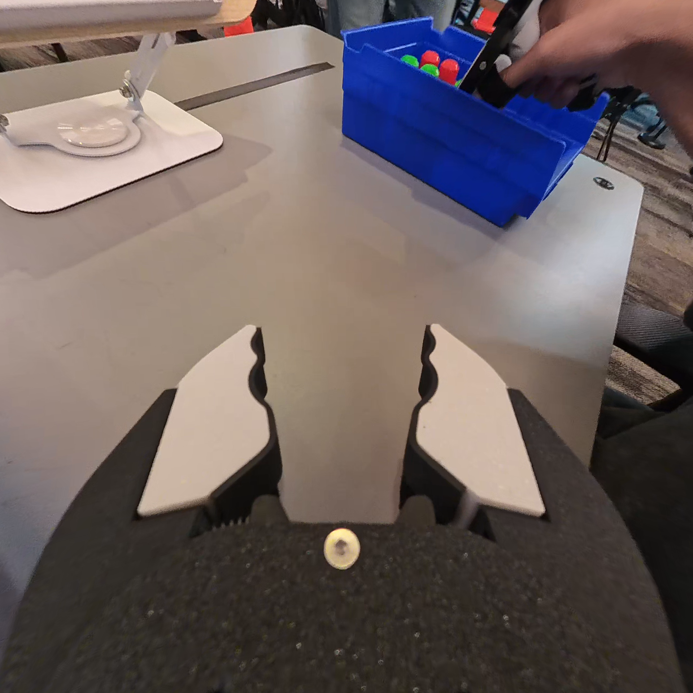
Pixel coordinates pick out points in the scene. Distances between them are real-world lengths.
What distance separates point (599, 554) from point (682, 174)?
401.2 cm

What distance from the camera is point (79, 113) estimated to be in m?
0.33

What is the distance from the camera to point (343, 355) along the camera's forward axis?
23.7 cm

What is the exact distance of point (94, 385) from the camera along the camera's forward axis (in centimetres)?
19.4

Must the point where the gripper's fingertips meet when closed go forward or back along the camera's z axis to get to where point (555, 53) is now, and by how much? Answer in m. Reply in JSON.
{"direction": "forward", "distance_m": 0.107}

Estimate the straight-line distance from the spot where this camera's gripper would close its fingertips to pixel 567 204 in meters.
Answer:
0.47

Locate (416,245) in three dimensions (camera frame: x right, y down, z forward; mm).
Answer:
(78, -112, 322)

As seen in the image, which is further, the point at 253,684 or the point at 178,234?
the point at 178,234

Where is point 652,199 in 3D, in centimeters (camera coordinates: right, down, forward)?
(223.6, -107.2, 212.5)

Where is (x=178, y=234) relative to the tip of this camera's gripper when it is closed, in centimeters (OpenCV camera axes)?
(-15.7, -9.6, 13.0)

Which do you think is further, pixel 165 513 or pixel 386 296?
pixel 386 296

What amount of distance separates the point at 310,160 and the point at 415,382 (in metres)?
0.32

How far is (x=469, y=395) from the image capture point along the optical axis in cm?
8.6

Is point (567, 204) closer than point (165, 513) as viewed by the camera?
No

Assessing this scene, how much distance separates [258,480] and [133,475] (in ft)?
0.09

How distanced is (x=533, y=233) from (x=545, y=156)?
0.339 feet

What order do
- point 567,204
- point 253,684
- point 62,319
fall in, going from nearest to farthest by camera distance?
point 253,684 → point 62,319 → point 567,204

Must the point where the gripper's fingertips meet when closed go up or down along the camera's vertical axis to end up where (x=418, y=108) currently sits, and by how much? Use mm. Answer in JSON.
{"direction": "up", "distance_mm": 262}

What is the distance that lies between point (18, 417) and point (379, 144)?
0.46 meters

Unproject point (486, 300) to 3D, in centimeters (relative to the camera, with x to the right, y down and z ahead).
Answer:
(14.3, -4.7, 29.7)

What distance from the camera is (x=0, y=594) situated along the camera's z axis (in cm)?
14.0

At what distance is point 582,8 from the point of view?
0.24 m

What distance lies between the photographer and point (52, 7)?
0.18 metres

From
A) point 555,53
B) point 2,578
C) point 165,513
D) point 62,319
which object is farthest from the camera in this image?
point 555,53

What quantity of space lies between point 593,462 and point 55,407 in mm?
395

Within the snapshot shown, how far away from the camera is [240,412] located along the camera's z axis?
80 millimetres

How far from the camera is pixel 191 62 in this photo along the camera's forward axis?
455 mm
